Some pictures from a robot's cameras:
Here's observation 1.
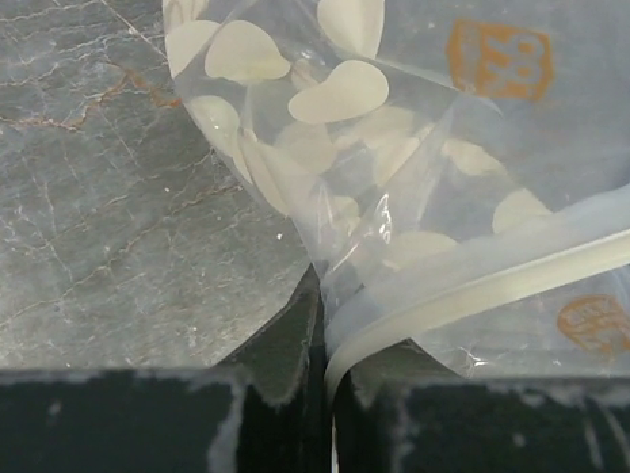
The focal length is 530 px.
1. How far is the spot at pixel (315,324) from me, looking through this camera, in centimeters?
10.0 cm.
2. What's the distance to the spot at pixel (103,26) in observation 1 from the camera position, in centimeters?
It's 25.1 cm away.
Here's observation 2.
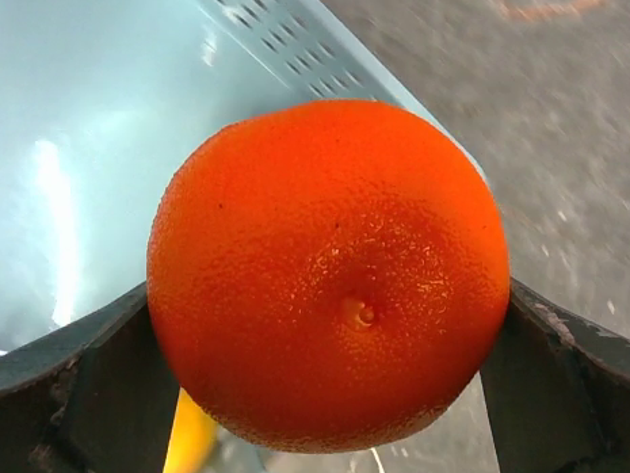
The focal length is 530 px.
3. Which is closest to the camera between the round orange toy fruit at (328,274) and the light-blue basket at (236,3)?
The round orange toy fruit is closest.
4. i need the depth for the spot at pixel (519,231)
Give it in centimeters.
Depth: 31.7 cm.
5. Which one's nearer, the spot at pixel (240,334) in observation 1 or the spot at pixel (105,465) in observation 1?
The closer one is the spot at pixel (105,465) in observation 1.
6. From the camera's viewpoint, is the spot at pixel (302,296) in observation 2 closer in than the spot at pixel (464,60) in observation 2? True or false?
True
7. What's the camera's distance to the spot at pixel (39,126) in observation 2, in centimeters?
23.1 cm from the camera.
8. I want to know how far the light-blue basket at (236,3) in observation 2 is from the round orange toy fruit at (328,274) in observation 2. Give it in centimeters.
Just about 16.0 cm.
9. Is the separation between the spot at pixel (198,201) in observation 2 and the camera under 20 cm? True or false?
True
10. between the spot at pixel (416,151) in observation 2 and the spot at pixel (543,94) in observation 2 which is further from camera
The spot at pixel (543,94) in observation 2 is further away.
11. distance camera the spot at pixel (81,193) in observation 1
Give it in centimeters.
It's roughly 24.9 cm from the lens.
